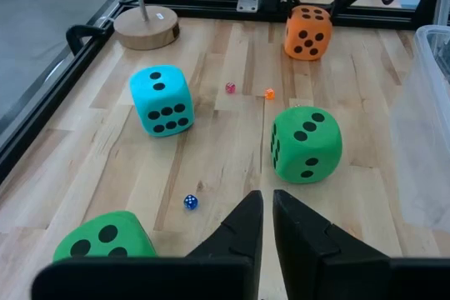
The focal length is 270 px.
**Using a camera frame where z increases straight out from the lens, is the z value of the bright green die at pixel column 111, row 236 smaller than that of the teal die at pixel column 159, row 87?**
yes

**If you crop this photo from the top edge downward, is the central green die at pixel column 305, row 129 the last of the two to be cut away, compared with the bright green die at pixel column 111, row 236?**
no

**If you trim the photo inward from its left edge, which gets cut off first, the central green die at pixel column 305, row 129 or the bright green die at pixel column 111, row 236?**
the bright green die

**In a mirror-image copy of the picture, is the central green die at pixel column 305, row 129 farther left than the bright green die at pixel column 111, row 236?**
yes

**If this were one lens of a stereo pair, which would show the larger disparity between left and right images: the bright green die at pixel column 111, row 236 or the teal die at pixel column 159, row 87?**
the bright green die

